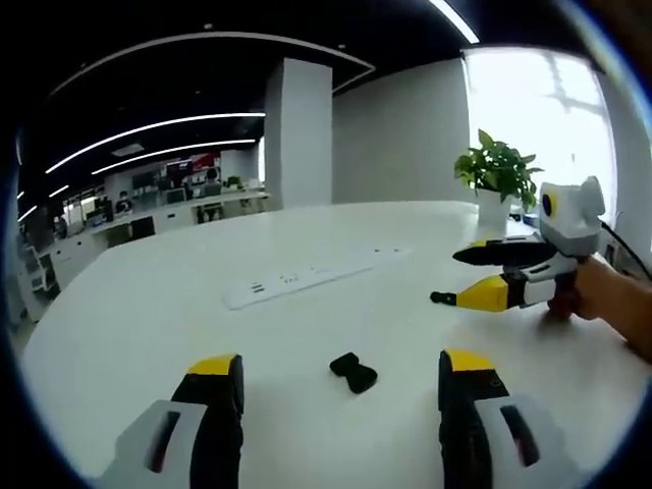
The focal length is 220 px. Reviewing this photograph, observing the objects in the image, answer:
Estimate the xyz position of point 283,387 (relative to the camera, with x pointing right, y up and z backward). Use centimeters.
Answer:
(-3.5, -8.8, -12.3)

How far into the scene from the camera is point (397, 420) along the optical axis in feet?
0.320

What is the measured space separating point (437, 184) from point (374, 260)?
6.713ft

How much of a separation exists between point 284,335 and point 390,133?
2.634 metres

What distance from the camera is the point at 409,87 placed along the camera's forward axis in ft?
5.906

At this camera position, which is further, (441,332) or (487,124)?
(487,124)

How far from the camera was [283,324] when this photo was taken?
0.188 m

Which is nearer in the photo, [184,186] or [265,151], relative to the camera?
[265,151]

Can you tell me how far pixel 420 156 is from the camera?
2021 mm

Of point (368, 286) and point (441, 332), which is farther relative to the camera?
point (368, 286)

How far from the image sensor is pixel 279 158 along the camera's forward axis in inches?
78.85

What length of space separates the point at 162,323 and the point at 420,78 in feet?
9.103

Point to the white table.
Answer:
(152, 306)

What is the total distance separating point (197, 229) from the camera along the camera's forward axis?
1.830ft

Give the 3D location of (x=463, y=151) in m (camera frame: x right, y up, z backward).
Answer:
(1.230, 1.014, -1.645)

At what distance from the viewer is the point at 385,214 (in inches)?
27.77

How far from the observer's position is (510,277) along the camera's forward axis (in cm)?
14.8

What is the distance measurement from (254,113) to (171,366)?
14.711 feet

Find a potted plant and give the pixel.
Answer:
(497, 172)
